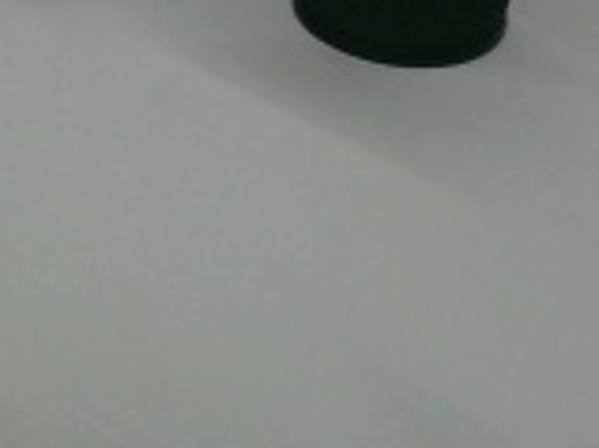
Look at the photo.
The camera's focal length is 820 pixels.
The surface at (114, 88) lies at roughly 27.2 cm from the camera.
When the surface at (197, 363) and the surface at (265, 197) are compared by distance to the camera, the closer is the surface at (197, 363).
The camera's distance to the surface at (47, 141) comes out to 24.9 cm.
From the camera's viewpoint, the closer of the surface at (521, 62) and the surface at (1, 129) is the surface at (1, 129).
The surface at (404, 111) sits 27.9 cm from the camera.
